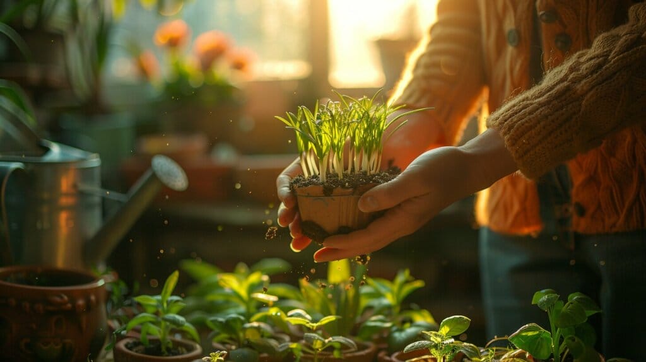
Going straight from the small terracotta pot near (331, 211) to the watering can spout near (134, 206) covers 0.365 meters.
